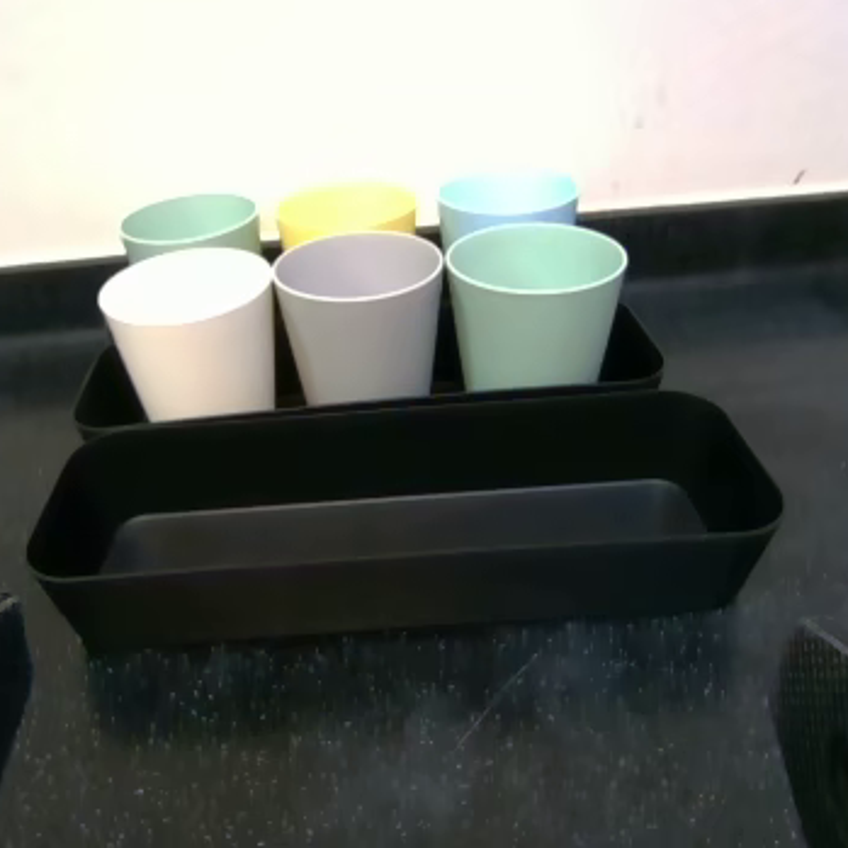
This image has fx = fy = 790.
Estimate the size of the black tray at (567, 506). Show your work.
Real span ≈ 26.3 cm
Opposite edges: (29, 544), (778, 494)
Span in the image = √((778 − 29)² + (544 − 494)²) = 751 px
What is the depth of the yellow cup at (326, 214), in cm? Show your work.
Real span ≈ 7.3 cm
Opposite edges: (277, 221), (415, 202)
Span in the image = √((415 − 277)² + (221 − 202)²) = 139 px
Distance from the camera = focal length × real span ÷ span in the image = 790 × 7.3 ÷ 139 = 41.5 cm
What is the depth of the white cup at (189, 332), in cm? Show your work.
Real span ≈ 6.8 cm
Opposite edges: (114, 341), (271, 324)
Span in the image = √((271 − 114)² + (341 − 324)²) = 158 px
Distance from the camera = focal length × real span ÷ span in the image = 790 × 6.8 ÷ 158 = 34.0 cm
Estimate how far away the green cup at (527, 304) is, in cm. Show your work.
Real span ≈ 6.7 cm
Opposite edges: (455, 309), (617, 300)
Span in the image = √((617 − 455)² + (309 − 300)²) = 162 px
Distance from the camera = focal length × real span ÷ span in the image = 790 × 6.7 ÷ 162 = 32.7 cm
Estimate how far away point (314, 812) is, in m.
0.231
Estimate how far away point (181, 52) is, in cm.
42.6
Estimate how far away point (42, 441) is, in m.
0.406
